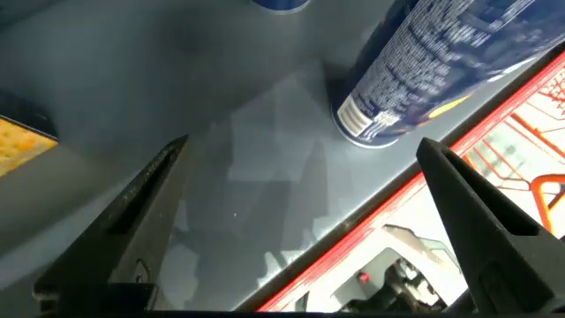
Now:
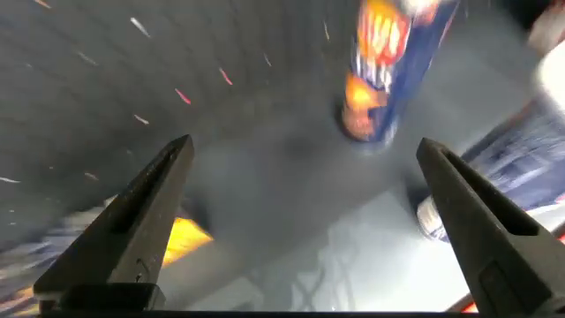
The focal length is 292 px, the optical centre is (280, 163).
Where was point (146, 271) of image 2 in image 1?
on the gripper
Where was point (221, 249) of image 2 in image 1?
[73, 154]
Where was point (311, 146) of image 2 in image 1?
[203, 1]
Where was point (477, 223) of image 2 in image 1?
on the gripper
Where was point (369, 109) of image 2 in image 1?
out of view
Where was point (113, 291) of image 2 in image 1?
on the gripper
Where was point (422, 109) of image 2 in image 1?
out of view
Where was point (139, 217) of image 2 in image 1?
on the gripper
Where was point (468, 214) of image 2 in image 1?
on the gripper
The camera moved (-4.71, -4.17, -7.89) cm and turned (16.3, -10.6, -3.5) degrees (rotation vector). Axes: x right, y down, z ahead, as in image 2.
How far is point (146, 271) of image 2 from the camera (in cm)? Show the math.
Same point in image 1: it moves with the camera, so can't triangulate
Estimated depth ≈ 8.4 cm
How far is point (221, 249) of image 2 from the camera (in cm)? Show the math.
Same point in image 1: (73, 154)
Lens distortion: small
Corrected for the turn = (73, 154) rotated by (-16.3, 10.6, 3.5) degrees = (140, 225)
Disparity in x = 140 - 221 = -81 px
Pixels from centre = 140 - 280 = -140 px
Depth = (focal length · move right - pixels from centre · move ahead) / disparity = (292 · (-4.71) - (-140) · (-7.89)) / (-81) = (-1375.32 - 1104.6) / (-81) = -2479.92 / (-81) = 30.6 cm
